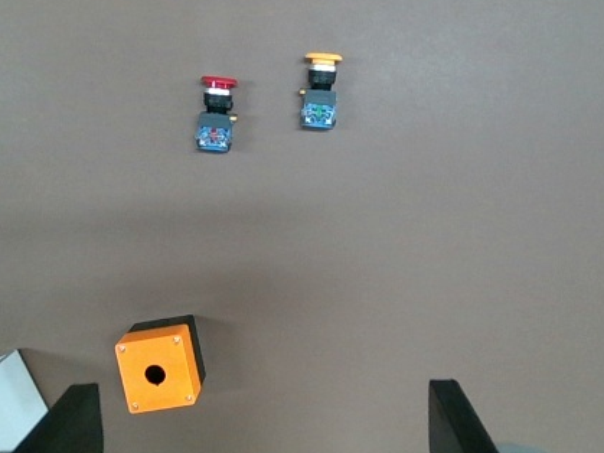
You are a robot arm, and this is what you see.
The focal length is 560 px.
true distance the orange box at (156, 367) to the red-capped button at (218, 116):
27.3 cm
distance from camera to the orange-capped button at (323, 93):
56.8 cm
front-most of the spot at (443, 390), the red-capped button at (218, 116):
the spot at (443, 390)
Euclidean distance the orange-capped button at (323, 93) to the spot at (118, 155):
23.6 cm
